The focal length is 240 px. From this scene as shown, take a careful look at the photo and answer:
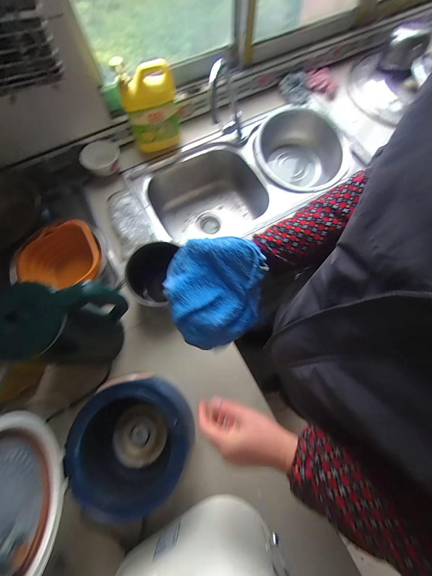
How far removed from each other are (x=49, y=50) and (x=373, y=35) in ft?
4.124

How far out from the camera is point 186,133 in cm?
83.2

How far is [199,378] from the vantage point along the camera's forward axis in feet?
1.984

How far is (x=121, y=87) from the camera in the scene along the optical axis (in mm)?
616

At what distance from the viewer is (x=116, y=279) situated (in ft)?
2.133

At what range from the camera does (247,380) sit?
1.959 feet

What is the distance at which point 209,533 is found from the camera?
39.0cm

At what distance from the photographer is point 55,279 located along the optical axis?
67.7 cm

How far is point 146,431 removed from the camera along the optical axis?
1.590 ft

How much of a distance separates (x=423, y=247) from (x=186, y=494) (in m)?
0.664

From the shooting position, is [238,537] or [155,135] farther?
[155,135]

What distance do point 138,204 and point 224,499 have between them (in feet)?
2.465

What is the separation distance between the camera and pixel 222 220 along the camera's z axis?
972 mm

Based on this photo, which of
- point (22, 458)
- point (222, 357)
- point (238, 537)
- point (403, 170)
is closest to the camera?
point (403, 170)

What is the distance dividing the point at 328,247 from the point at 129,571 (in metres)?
0.612

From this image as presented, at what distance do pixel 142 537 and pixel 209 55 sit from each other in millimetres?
1309

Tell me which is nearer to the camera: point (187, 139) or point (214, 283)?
point (214, 283)

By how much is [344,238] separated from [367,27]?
52.84 inches

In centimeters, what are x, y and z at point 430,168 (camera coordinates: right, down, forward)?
(16.3, -9.1, 18.5)

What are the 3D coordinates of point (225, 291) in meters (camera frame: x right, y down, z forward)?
(0.017, 0.006, 0.421)

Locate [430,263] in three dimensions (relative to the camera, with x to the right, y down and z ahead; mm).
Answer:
(156, -18, 178)

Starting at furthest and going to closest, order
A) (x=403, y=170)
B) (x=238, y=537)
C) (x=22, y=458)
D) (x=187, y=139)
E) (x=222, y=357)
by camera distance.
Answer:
(x=187, y=139)
(x=222, y=357)
(x=238, y=537)
(x=22, y=458)
(x=403, y=170)

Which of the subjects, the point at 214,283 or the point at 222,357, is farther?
the point at 222,357
